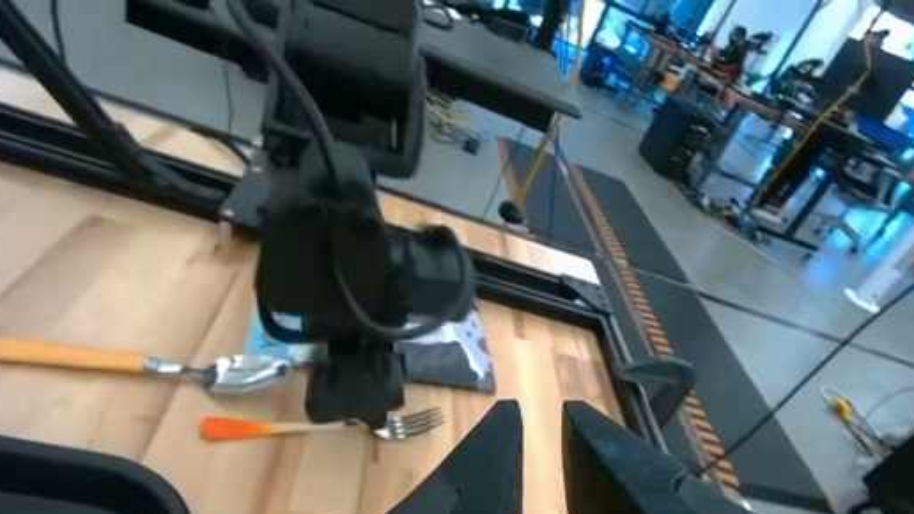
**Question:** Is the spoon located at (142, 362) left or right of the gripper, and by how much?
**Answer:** left 26.0 centimetres

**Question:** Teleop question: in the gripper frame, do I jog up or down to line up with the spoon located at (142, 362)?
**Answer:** down

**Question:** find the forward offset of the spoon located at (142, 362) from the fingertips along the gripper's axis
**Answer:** 27.3 centimetres

